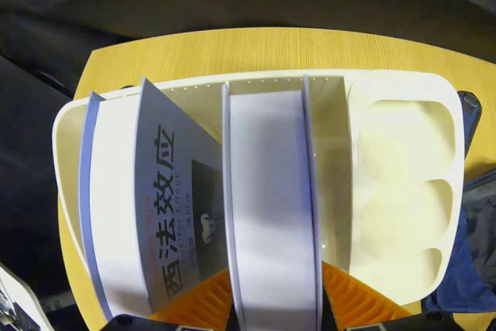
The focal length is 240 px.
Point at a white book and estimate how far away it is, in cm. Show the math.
Pixel: (269, 166)
Edge pixels: (227, 235), (317, 229)
Size in pixels = √((317 - 227)² + (235 - 229)²) = 90 px
True size ≈ 3.8 cm
Depth = focal length × true size / size in pixels = 240 × 3.8 / 90 = 10.1 cm
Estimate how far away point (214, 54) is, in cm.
36.2
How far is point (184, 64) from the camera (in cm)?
36.0
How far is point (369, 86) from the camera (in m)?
0.147
